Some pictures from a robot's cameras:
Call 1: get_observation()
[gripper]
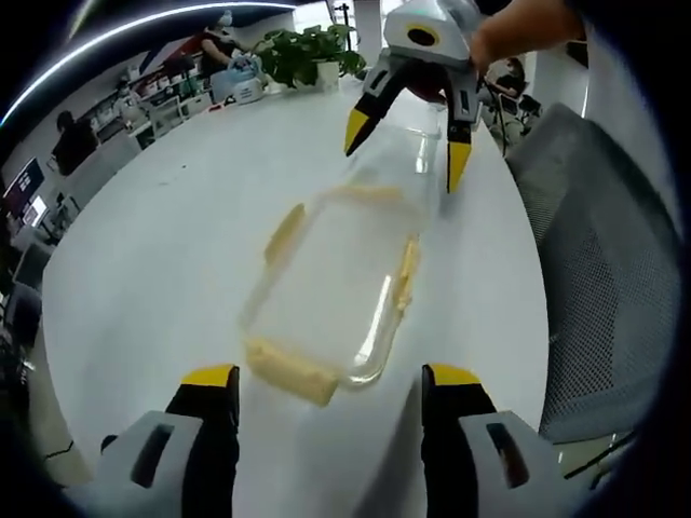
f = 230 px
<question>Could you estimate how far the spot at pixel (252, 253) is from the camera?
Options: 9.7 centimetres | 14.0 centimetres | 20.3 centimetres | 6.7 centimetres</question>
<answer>20.3 centimetres</answer>
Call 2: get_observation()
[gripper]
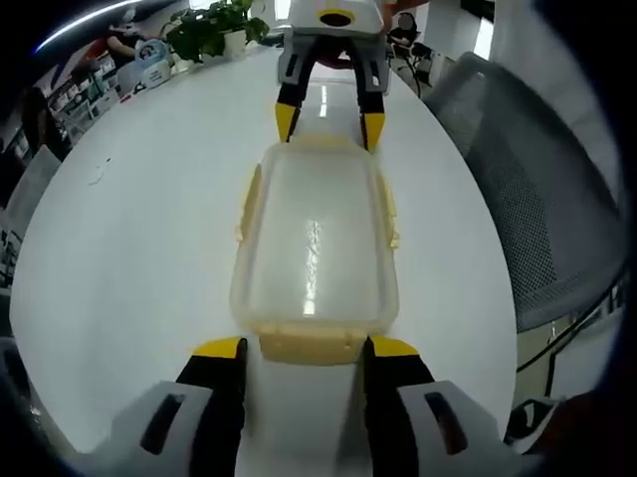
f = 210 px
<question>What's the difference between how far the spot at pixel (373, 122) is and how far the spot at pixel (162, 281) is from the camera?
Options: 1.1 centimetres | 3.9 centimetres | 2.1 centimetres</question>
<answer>3.9 centimetres</answer>
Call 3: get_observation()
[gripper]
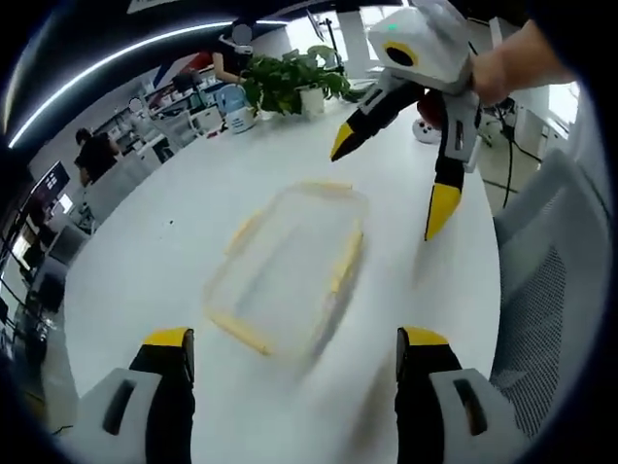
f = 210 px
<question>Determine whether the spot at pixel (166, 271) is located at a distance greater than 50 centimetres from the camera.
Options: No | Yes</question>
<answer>No</answer>
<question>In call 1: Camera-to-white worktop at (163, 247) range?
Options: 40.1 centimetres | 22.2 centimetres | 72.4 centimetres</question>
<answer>22.2 centimetres</answer>
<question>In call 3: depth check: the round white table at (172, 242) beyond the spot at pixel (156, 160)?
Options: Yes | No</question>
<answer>No</answer>
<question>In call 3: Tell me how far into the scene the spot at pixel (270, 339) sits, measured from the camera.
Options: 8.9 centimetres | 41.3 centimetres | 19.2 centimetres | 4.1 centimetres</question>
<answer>19.2 centimetres</answer>
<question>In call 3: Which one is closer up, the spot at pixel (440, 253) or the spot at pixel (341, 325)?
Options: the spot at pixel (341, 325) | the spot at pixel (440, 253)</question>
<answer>the spot at pixel (341, 325)</answer>
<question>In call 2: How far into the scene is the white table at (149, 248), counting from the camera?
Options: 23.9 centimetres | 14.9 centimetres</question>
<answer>14.9 centimetres</answer>
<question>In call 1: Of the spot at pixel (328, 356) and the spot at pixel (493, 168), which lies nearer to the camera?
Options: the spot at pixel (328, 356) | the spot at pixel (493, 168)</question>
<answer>the spot at pixel (328, 356)</answer>
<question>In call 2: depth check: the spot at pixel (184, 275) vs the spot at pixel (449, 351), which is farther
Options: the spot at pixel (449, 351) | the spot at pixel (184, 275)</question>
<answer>the spot at pixel (184, 275)</answer>
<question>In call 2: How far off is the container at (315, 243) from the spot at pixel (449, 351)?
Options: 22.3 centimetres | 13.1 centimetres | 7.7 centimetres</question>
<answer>13.1 centimetres</answer>
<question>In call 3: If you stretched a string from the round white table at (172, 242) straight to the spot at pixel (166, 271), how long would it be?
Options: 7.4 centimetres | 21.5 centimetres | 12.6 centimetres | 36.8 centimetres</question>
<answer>7.4 centimetres</answer>
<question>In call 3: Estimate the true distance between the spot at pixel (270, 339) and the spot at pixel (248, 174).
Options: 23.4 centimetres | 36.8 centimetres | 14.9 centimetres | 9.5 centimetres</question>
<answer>36.8 centimetres</answer>
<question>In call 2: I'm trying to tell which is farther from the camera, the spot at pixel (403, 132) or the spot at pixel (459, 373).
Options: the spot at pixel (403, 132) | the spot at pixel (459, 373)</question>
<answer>the spot at pixel (403, 132)</answer>
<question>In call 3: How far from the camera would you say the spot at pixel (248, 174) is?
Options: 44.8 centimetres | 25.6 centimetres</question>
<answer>44.8 centimetres</answer>
